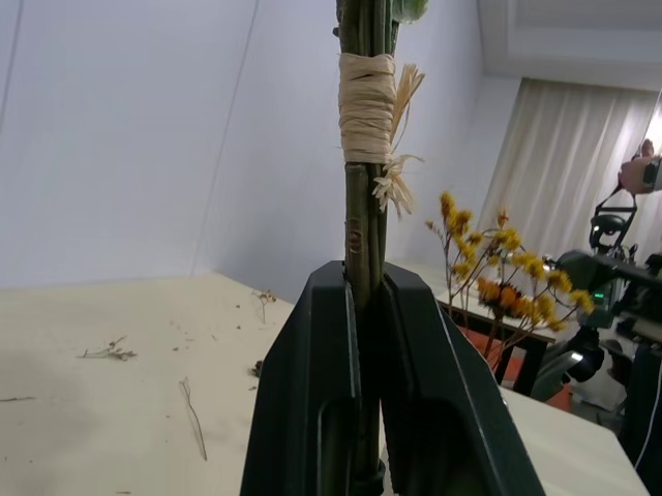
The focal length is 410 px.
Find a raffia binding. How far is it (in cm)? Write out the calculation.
Location: (368, 109)
Opposite edges: (378, 200), (382, 54)
Size in pixels = sqrt((382 - 378)^2 + (200 - 54)^2) = 146 px
Real size: about 3.0 cm
Distance = focal length * real size / size in pixels = 410 * 3.0 / 146 = 8.4 cm
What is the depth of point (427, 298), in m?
0.073
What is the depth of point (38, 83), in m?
0.459
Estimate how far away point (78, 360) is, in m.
0.367
